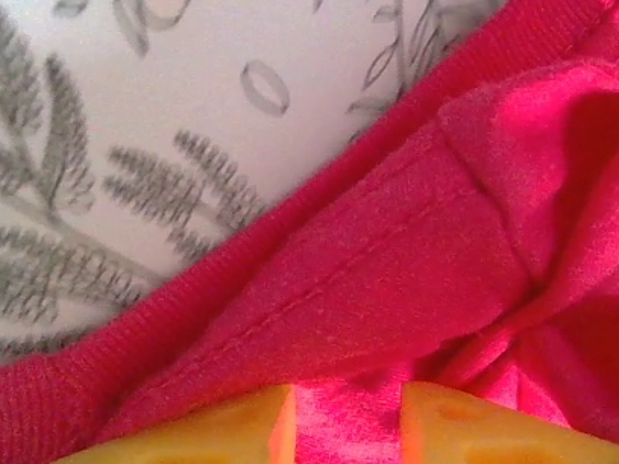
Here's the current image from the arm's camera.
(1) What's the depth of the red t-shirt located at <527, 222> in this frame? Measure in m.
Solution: Looks like 0.087 metres.
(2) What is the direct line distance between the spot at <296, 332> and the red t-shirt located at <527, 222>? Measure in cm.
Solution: They're about 3.8 centimetres apart.
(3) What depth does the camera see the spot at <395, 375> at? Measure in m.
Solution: 0.096 metres, roughly.
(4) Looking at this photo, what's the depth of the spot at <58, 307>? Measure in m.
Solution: Estimated at 0.076 metres.
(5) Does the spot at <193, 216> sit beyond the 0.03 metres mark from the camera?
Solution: yes
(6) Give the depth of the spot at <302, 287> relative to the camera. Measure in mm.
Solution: Around 83 millimetres.
